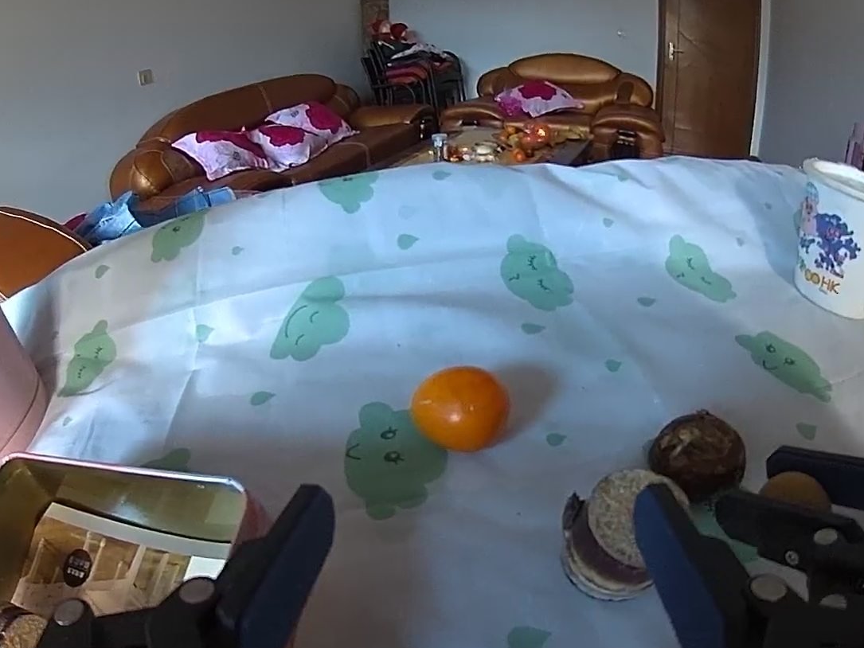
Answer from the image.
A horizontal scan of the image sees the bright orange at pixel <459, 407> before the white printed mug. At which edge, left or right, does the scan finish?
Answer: Right
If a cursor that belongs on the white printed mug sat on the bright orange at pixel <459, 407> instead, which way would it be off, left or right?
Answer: Left
